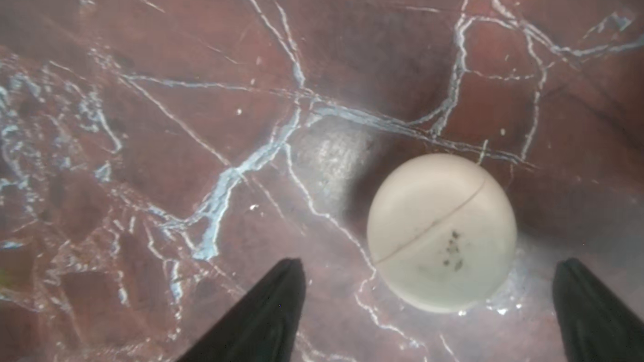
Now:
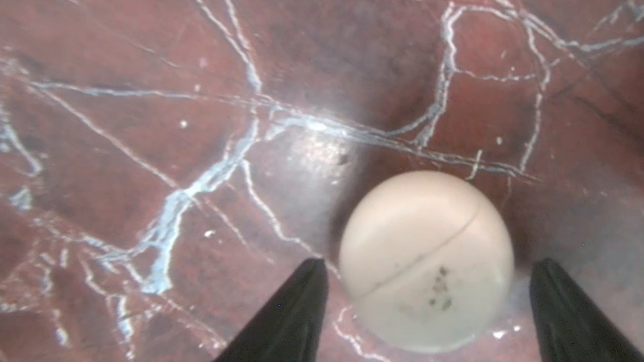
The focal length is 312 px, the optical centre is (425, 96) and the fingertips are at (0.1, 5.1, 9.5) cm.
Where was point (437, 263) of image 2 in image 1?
[450, 228]
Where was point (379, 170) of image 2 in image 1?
[400, 155]
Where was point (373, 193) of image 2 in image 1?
[394, 174]
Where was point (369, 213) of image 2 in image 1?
[391, 190]
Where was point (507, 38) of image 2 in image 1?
[510, 43]
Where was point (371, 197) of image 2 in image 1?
[392, 177]
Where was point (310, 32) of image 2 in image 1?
[347, 37]
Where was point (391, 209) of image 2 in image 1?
[410, 185]
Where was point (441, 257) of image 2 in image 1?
[453, 222]
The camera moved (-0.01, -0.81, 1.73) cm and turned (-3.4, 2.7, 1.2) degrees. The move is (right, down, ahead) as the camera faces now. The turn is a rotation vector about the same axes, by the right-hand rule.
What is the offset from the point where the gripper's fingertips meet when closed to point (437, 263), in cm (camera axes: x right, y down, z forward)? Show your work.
In image 1: (450, 228)
Lens distortion: small
Corrected for the turn = (450, 228) rotated by (3.4, -2.7, -1.2) degrees = (437, 206)
Parallax in y = 206 - 263 = -57 px
Pixels from centre = 206 - 96 = 110 px
Depth = (focal length × move down - pixels from centre × move ahead) / parallax = (312 × (-0.81) - 110 × 1.73) / (-57) = (-252.72 - 190.3) / (-57) = -443.02 / (-57) = 7.8 cm
Right of the camera ≈ 0.3 cm
Down from the camera ≈ 3.9 cm
From the fingertips = (right, down, depth) - fingertips = (0.3, 3.9, 7.8) - (0.1, 5.1, 9.5) = (0.2, -1.2, -1.7) cm
Would closing now pinch that exact spot? no
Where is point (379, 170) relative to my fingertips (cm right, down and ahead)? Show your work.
In image 1: (400, 155)
Lens distortion: small
Corrected for the turn = (400, 155) rotated by (3.4, -2.7, -1.2) degrees = (386, 137)
Parallax in y = 137 - 170 = -33 px
Pixels from centre = 137 - 96 = 41 px
Depth = (focal length × move down - pixels from centre × move ahead) / parallax = (312 × (-0.81) - 41 × 1.73) / (-33) = (-252.72 - 70.93) / (-33) = -323.65 / (-33) = 9.8 cm
Right of the camera = (x - centre x) × depth / focal length = (379 - 425) × 9.8 / 312 = -1.4 cm
Down from the camera = (y - centre y) × depth / focal length = (170 - 96) × 9.8 / 312 = 2.3 cm
From the fingertips = (right, down, depth) - fingertips = (-1.4, 2.3, 9.8) - (0.1, 5.1, 9.5) = (-1.5, -2.8, 0.3) cm
Would closing now pinch that exact spot? no
